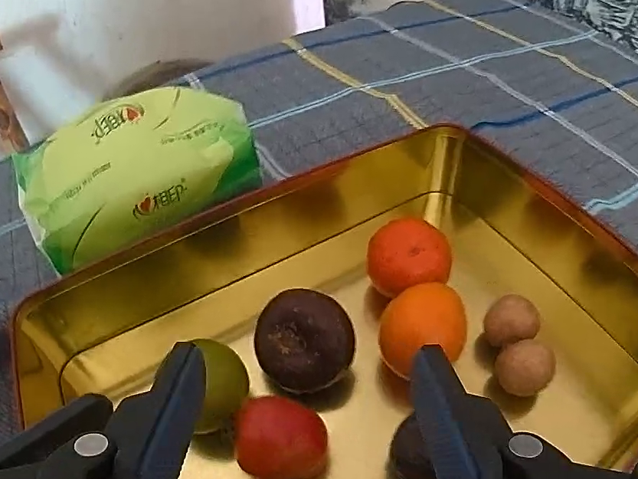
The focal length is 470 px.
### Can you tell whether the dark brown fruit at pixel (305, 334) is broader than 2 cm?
Yes.

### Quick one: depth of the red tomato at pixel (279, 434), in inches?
The camera is 5.9 in from the red tomato at pixel (279, 434).

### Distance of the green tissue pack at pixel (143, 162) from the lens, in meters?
Close to 0.232 m.

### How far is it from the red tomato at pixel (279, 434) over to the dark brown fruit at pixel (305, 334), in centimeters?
Around 4.2 cm.

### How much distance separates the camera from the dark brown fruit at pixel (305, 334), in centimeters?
About 17.9 cm.

